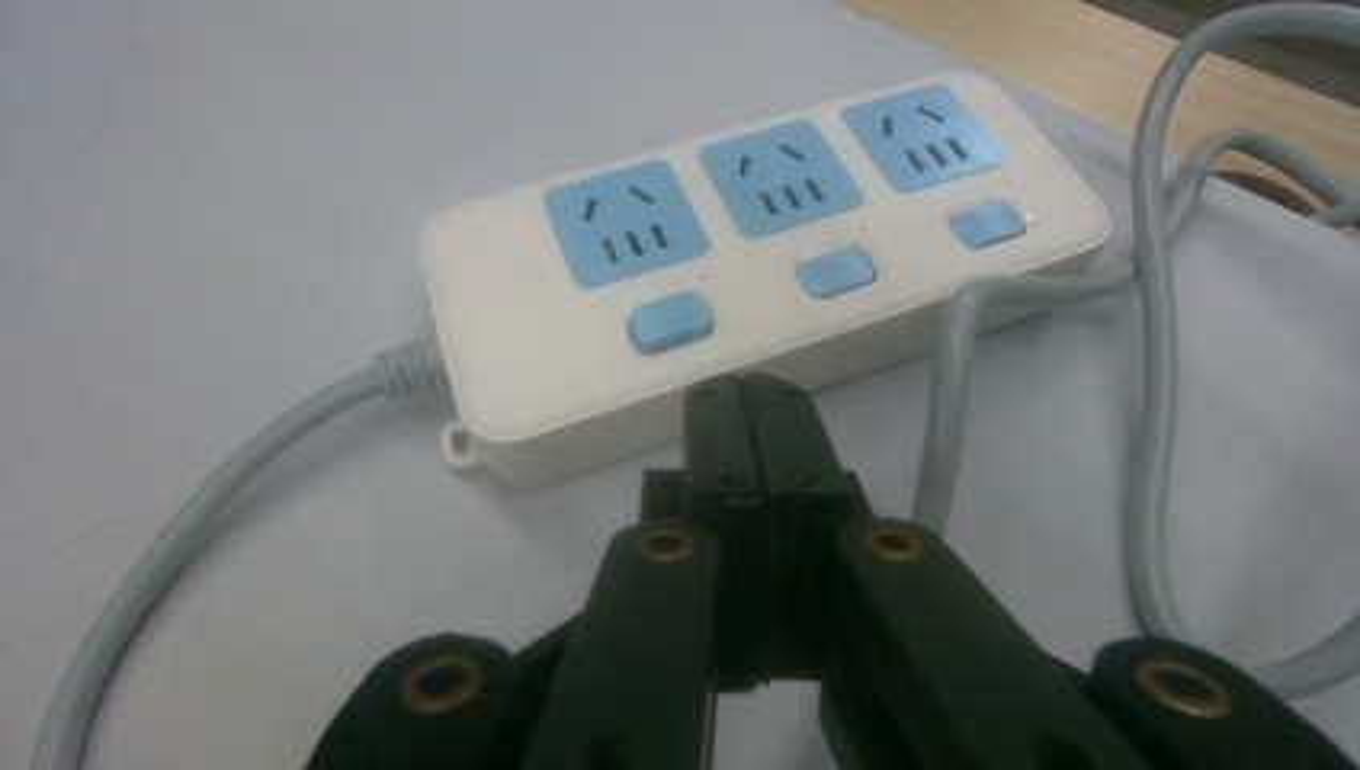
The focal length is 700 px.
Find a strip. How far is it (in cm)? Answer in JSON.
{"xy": [755, 242], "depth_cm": 17.0}
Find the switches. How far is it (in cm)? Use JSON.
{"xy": [671, 325], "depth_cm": 15.6}
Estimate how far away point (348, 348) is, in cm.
19.3
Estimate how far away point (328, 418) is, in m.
0.180
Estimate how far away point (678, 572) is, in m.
0.068
